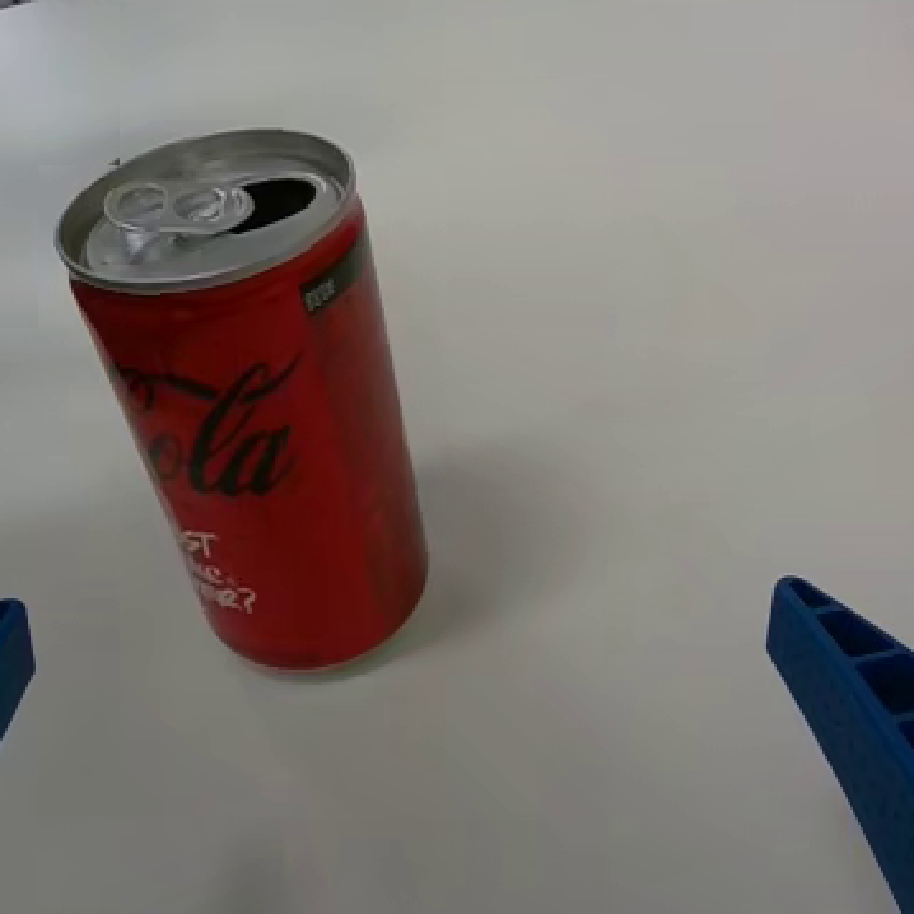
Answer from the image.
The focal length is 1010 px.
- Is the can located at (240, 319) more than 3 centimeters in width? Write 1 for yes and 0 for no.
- 1
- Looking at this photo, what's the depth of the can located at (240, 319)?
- 15.6 centimeters
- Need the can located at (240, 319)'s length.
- 11.0 centimeters
